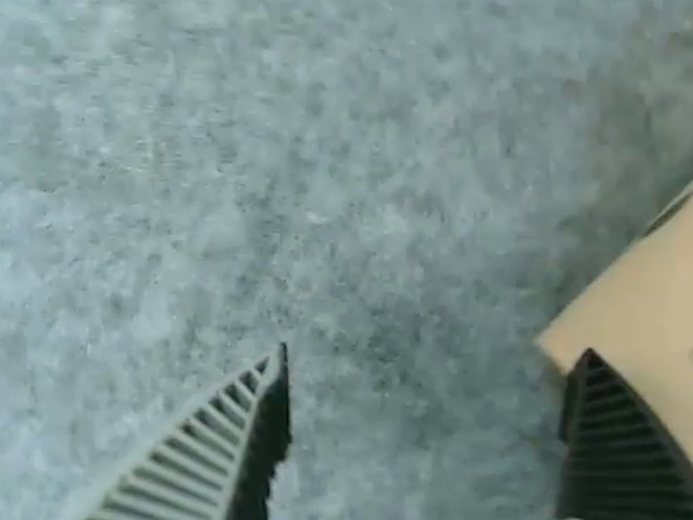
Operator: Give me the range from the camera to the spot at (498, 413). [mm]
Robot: 183 millimeters
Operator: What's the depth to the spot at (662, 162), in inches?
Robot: 7 inches
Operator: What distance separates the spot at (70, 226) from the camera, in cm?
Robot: 19 centimeters
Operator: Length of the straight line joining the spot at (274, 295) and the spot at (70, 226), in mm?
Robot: 64 millimeters
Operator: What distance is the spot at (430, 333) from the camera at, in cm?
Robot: 18 centimeters
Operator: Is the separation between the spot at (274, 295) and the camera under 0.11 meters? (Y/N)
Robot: N
